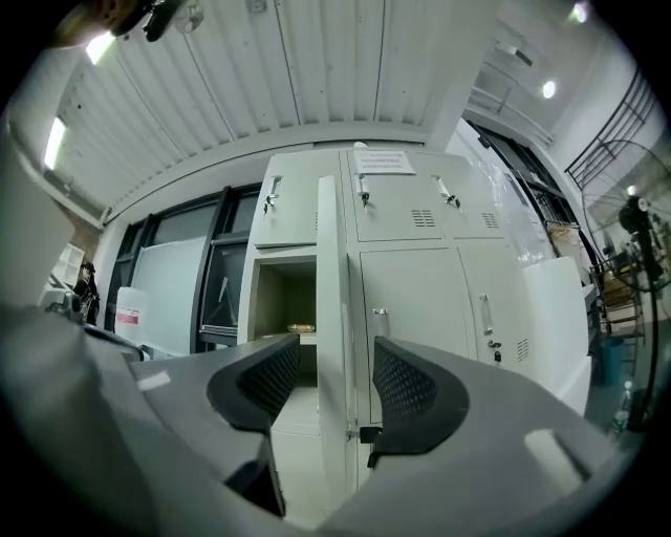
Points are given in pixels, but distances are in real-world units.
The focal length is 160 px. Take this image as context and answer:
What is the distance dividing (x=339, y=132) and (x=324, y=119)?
226 mm

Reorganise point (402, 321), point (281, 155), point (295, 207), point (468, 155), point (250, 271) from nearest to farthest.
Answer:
point (402, 321) < point (250, 271) < point (295, 207) < point (281, 155) < point (468, 155)

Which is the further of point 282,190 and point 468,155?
point 468,155

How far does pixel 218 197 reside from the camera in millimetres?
1571

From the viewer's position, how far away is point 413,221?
432 mm

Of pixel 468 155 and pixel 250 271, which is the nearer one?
pixel 250 271

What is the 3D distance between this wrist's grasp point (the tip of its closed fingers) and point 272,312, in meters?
0.441

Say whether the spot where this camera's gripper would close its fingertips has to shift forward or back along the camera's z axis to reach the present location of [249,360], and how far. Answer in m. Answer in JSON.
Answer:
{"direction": "back", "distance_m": 0.050}

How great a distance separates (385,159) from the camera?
52.8cm

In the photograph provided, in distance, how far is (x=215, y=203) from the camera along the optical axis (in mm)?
1595

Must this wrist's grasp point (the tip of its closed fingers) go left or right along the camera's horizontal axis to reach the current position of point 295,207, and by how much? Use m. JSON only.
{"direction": "left", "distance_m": 0.114}

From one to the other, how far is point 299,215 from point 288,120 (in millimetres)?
1496

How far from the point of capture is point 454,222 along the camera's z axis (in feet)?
1.398

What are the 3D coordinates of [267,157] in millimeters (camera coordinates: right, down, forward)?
(-644, -1017, 1281)

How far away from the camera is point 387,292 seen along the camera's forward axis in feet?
1.214

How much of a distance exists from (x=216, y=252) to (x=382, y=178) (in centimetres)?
150.2

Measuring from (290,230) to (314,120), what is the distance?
1519mm

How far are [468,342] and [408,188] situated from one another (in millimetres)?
494

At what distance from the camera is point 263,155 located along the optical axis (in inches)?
50.02

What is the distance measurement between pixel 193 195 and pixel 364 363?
2455 millimetres

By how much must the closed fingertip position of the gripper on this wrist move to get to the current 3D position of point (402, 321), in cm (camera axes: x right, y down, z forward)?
(16.4, 8.2, 23.8)

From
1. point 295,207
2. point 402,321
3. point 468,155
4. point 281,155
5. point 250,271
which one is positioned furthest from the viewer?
point 468,155

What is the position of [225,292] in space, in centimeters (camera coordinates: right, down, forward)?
(-104.8, 26.7, 133.2)

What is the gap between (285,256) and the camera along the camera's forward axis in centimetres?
41.6

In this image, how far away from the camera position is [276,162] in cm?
54.1

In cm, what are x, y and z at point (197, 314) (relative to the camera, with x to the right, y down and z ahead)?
(-112.0, 40.6, 101.8)

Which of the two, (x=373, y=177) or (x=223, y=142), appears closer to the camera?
(x=373, y=177)
